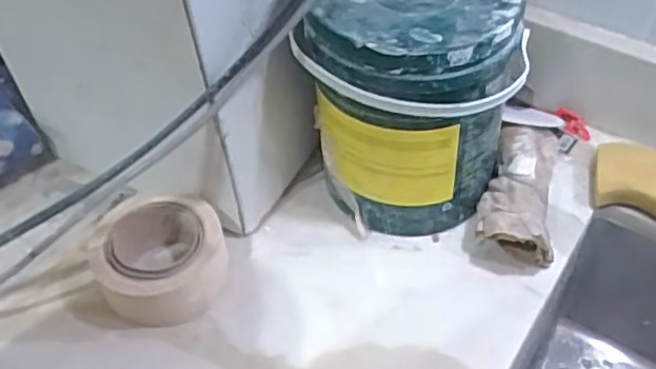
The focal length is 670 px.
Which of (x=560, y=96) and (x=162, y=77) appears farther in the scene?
(x=560, y=96)

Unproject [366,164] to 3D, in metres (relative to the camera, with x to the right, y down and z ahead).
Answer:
(0.033, -0.016, 0.557)

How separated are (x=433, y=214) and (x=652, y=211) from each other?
20.9cm

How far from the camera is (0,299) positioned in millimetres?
601

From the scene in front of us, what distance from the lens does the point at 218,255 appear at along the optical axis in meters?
0.572

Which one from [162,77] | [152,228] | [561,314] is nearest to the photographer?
[162,77]

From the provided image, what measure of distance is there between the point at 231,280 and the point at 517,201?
25.7 cm

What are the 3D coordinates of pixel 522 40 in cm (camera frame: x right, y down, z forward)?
(15.2, -11.2, 51.2)

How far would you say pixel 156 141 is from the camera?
50.6cm

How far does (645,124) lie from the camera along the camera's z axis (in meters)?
0.662

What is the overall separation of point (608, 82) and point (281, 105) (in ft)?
1.083

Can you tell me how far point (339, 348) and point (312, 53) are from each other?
236mm

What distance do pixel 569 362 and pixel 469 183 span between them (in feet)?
1.086

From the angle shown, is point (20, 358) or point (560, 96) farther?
point (560, 96)

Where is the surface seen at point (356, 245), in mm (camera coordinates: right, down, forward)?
(27, 55, 620)

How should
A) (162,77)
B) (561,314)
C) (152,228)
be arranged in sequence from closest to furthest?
1. (162,77)
2. (152,228)
3. (561,314)

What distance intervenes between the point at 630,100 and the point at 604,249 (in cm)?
16.0

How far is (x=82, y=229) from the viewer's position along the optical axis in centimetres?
64.0

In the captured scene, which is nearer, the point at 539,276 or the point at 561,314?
the point at 539,276

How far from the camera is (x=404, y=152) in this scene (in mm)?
535

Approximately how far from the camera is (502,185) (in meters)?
0.602

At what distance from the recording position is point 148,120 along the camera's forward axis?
61.2 centimetres

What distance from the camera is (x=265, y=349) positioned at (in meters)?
0.554
